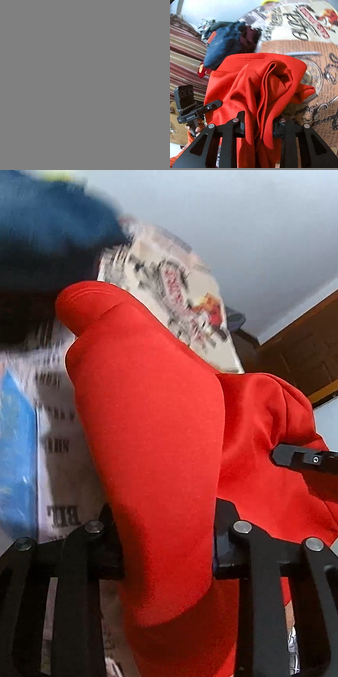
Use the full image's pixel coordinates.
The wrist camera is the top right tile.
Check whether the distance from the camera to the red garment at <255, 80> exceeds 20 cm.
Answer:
No
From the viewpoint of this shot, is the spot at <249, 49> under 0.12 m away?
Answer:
No
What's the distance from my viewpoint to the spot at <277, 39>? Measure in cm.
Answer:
23.7 cm
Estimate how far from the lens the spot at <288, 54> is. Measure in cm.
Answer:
21.1 cm
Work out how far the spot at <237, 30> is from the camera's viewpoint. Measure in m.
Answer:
0.274 m
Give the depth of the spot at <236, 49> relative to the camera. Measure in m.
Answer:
0.266 m
